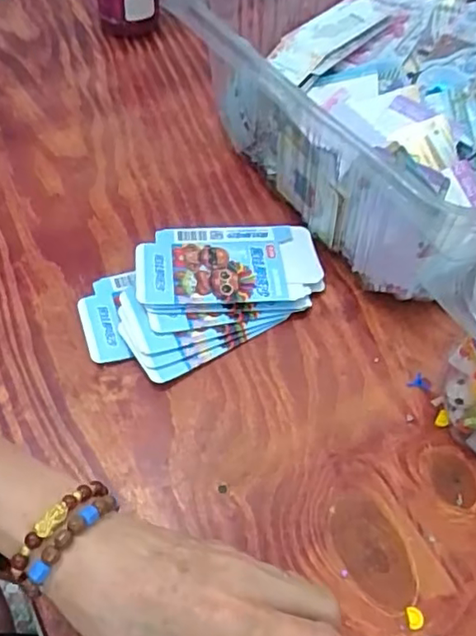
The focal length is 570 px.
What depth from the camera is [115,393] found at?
1.391 ft

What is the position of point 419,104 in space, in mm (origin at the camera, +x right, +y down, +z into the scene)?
(143, -168, 498)

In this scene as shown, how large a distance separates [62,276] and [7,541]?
0.950 ft

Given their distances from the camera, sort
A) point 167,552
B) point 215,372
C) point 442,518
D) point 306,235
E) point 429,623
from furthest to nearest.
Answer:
point 306,235
point 215,372
point 442,518
point 429,623
point 167,552

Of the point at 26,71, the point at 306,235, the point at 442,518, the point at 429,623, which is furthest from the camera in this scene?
the point at 26,71

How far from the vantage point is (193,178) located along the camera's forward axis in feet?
1.901

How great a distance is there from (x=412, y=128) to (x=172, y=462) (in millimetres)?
328

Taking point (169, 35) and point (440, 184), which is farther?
point (169, 35)

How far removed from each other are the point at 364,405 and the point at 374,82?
284mm

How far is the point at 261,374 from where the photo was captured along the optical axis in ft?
1.445

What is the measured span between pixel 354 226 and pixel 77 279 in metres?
0.237

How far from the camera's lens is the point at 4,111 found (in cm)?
62.3

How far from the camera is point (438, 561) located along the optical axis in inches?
14.35

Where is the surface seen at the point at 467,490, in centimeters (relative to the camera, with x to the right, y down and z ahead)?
(15.6, 11.9, 39.5)

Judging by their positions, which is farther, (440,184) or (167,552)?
(440,184)

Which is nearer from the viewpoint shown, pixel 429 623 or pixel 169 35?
pixel 429 623

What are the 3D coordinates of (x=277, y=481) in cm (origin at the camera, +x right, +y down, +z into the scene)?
(2.7, 11.5, 39.0)

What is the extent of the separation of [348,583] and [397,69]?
42.8 cm

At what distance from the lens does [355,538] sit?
369mm

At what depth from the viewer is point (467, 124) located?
502mm

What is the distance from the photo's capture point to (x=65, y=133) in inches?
23.88

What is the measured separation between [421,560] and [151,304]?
0.863 ft

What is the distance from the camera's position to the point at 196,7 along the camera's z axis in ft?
1.638
